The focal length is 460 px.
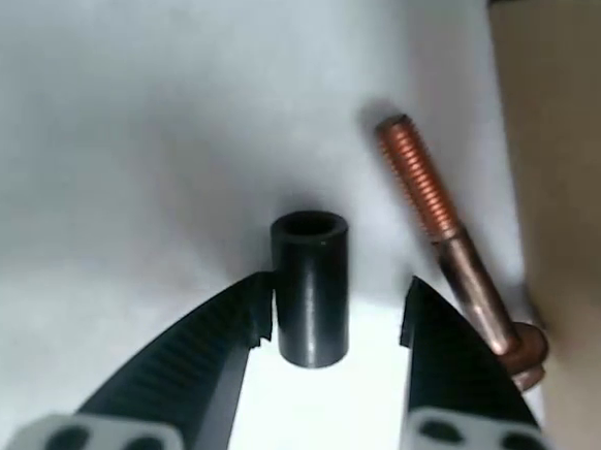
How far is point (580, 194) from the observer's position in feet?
0.350

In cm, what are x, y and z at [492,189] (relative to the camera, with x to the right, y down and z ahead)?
(5.5, -1.0, 13.5)

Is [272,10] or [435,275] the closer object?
[272,10]

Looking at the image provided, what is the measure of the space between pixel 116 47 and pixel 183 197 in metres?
0.041

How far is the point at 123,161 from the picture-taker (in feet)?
0.414

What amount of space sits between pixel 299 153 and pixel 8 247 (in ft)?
0.291

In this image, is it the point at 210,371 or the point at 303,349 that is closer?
the point at 210,371

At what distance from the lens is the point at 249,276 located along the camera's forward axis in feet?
0.436

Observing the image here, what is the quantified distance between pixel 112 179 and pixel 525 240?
12.1 cm

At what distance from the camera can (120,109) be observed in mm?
120

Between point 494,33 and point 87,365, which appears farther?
point 87,365

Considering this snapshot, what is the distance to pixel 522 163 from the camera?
126mm

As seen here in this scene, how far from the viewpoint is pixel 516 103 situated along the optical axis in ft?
0.390

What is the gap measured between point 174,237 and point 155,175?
0.019 m

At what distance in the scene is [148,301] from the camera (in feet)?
0.475

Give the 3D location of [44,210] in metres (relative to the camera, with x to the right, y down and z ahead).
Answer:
(-0.072, -0.004, 0.131)

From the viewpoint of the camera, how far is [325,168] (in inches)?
5.11

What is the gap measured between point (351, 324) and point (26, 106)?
11.2 cm

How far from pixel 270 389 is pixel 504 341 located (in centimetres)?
7.8

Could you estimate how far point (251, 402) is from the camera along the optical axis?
0.536ft

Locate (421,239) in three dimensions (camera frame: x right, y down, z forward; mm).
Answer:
(37, 5, 141)
